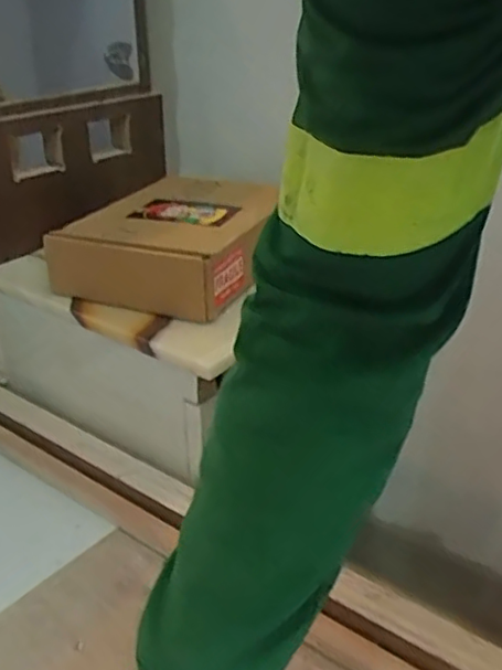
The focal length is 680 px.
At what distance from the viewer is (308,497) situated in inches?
13.39

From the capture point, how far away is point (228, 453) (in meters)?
0.355

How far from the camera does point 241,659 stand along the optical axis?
33.1 cm

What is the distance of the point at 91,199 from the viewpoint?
949 millimetres

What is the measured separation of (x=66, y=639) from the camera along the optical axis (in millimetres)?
590

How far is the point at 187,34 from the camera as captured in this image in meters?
0.942

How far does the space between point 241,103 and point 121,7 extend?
0.249 metres

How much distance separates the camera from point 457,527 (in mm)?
923

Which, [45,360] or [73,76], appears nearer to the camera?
[45,360]

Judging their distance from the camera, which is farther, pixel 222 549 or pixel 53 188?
pixel 53 188

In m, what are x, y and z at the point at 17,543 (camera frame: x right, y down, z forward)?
(-0.236, 0.210, 0.686)

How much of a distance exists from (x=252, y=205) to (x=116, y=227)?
0.535 ft

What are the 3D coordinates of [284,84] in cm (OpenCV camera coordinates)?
(5.0, -38.1, 101.5)

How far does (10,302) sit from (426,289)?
0.634 metres

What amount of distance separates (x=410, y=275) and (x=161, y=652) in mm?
222

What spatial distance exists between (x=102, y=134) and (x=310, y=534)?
73.4cm

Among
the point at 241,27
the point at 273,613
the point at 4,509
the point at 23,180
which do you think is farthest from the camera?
the point at 241,27

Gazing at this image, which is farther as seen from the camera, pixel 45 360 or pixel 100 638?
pixel 45 360

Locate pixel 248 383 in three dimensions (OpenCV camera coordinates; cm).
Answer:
(-0.1, 2.5, 35.1)

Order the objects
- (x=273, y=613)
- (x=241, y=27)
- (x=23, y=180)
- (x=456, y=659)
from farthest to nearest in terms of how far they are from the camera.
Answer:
(x=241, y=27) → (x=23, y=180) → (x=456, y=659) → (x=273, y=613)

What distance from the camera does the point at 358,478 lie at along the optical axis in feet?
1.143

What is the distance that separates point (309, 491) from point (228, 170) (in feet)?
2.633

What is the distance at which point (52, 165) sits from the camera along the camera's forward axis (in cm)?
87.4
